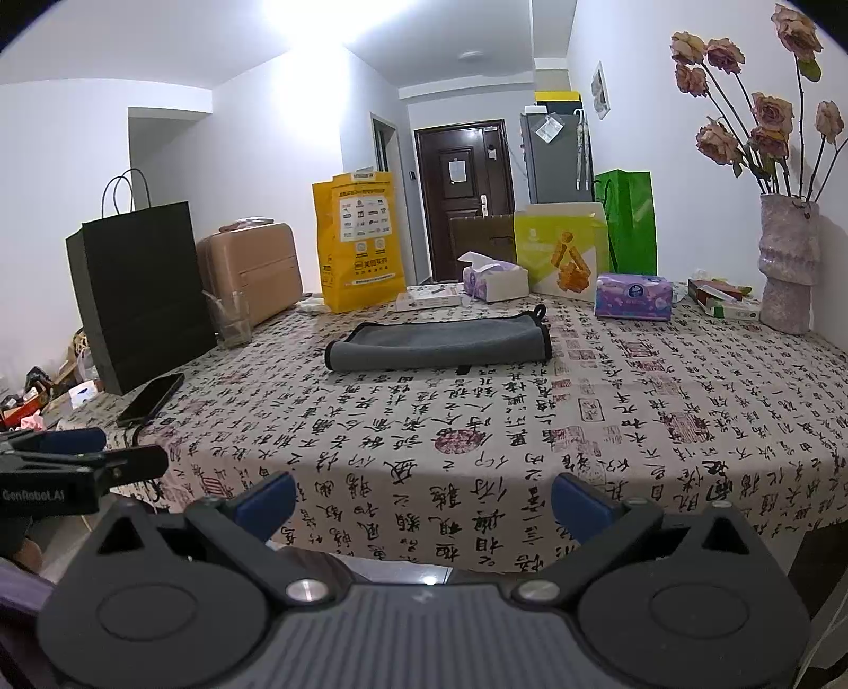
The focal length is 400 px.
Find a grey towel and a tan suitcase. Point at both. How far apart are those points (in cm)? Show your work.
Grey towel: pixel (519, 338), depth ≈ 46.8 cm
Tan suitcase: pixel (254, 262), depth ≈ 81.4 cm
Difference across the image ≈ 55.4 cm
Depth difference = 81.4 - 46.8 = 34.6 cm
Distance = √(difference across the image² + depth difference²) = √(55.4² + 34.6²) = 65.3 cm
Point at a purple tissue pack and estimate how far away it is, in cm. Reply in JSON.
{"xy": [637, 297], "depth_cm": 56.7}
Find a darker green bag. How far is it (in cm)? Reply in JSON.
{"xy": [625, 194], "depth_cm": 65.3}
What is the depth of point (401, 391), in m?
0.442
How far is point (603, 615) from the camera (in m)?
0.047
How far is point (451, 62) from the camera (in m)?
3.213
